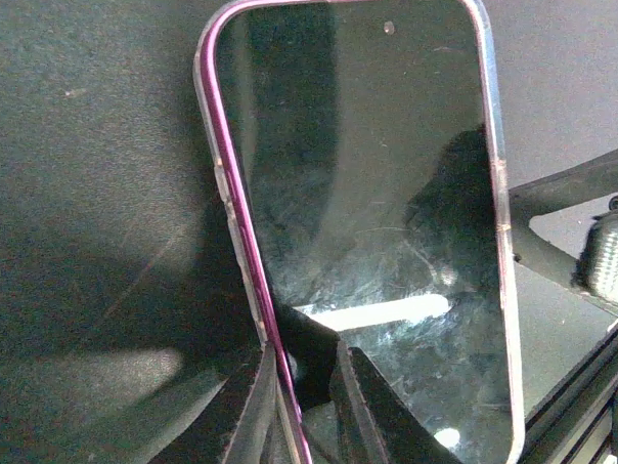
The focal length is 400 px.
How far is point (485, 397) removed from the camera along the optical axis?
12.1 cm

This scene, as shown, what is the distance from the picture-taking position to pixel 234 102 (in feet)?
0.27

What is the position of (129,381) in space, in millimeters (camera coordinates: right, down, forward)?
(-38, 32, 85)

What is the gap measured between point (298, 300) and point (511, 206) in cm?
7.3

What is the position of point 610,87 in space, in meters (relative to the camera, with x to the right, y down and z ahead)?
(0.195, -0.093, 0.260)

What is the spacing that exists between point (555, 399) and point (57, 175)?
11.28 inches

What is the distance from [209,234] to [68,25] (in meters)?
0.05

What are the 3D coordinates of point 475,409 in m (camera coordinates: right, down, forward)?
(0.049, 0.053, 0.120)

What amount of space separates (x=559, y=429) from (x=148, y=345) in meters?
0.27

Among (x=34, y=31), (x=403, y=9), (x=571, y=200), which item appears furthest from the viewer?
(x=571, y=200)

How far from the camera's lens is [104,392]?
0.08 metres

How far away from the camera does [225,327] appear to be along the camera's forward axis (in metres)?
0.10

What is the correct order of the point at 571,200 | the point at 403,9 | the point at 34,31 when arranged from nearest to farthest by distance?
the point at 34,31
the point at 403,9
the point at 571,200

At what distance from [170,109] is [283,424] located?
8.1cm

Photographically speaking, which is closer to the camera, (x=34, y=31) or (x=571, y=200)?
(x=34, y=31)

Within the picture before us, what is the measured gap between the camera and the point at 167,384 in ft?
0.30

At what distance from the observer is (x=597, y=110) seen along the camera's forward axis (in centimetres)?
24.7

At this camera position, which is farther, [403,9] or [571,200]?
[571,200]

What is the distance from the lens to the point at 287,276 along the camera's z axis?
91 mm

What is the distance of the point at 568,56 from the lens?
215 millimetres

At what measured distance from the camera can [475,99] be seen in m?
0.10

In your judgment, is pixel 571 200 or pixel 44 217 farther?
pixel 571 200
